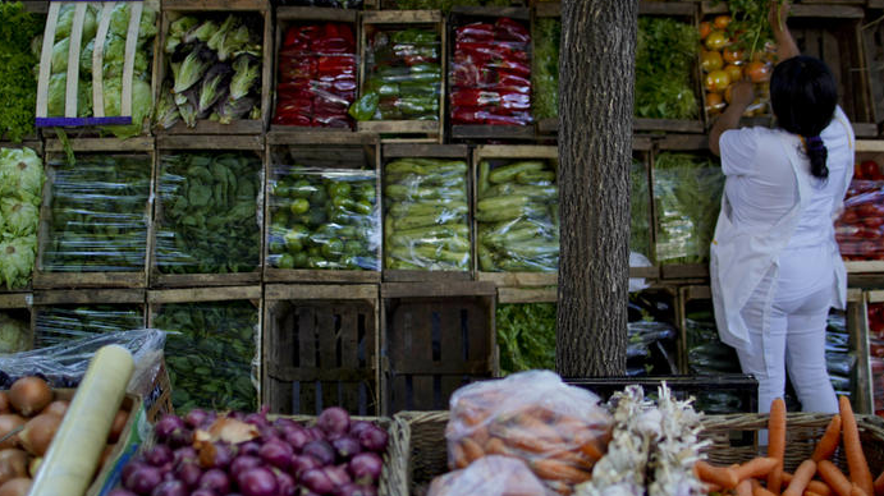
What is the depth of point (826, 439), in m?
2.379
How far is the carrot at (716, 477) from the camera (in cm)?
217.2
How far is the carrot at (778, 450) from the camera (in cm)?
238.3
